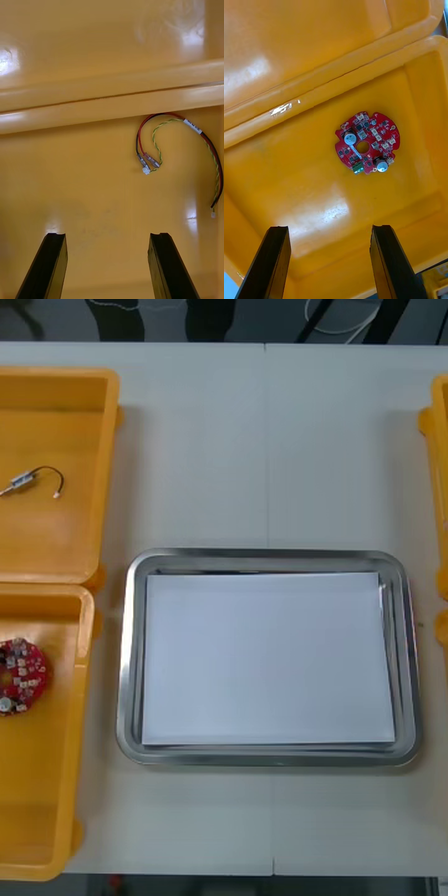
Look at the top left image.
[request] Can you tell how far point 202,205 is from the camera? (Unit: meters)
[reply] 0.225 meters.
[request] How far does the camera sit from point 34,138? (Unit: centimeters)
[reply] About 20.2 centimeters from the camera.
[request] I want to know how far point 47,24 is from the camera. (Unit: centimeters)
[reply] Maybe 17.6 centimeters.
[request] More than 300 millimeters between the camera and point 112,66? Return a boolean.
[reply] False
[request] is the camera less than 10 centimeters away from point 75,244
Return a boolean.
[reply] False
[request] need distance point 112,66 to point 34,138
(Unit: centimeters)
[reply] Approximately 11.3 centimeters.
